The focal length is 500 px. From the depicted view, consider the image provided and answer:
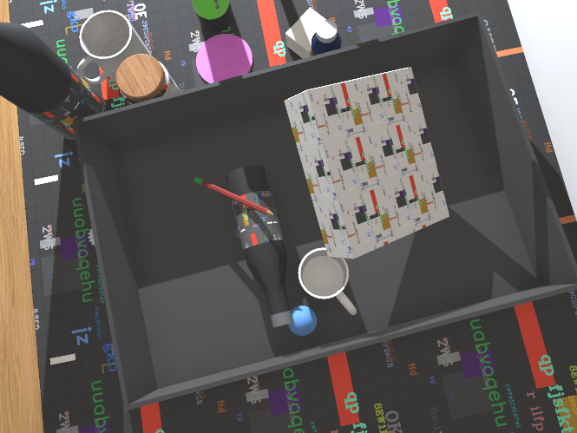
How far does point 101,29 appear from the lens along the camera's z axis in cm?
79.7

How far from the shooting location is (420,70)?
82.0cm

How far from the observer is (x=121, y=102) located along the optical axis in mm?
845

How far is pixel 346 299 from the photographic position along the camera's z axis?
687mm

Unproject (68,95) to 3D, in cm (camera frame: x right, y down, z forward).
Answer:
(-30.0, -16.6, 68.7)

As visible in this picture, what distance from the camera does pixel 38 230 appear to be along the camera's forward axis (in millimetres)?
816

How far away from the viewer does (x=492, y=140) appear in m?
0.772

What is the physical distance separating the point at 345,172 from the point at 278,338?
287mm

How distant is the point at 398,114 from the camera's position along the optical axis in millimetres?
671

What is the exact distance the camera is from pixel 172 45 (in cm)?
85.7

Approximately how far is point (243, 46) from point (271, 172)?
0.738 feet

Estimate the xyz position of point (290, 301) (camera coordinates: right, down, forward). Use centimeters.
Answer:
(0.3, 12.9, 77.0)

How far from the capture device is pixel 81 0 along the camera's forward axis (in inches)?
34.72

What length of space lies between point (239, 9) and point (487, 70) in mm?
423

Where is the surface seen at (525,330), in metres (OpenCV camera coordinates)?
(0.349, 0.167, 0.746)

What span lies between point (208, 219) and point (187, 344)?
0.630ft

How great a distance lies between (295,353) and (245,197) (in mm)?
236
